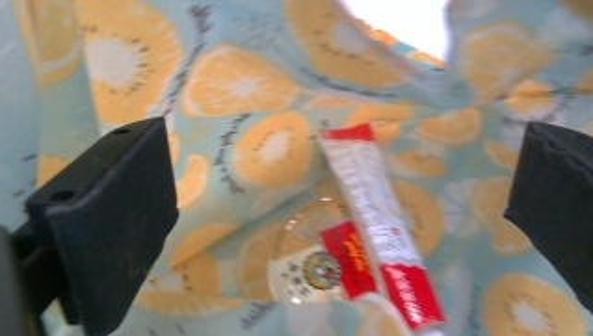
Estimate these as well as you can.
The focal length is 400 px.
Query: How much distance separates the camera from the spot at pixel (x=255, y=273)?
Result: Approximately 0.20 m
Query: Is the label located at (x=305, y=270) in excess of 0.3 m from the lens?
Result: No
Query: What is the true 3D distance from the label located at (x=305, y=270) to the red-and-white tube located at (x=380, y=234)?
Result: Approximately 0.04 m
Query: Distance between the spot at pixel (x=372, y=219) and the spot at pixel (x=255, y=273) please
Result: Approximately 0.07 m
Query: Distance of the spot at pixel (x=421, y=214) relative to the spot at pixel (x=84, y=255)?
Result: Approximately 0.19 m
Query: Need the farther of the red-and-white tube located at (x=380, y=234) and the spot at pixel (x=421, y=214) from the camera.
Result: The spot at pixel (x=421, y=214)
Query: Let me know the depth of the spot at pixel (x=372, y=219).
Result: Approximately 0.18 m
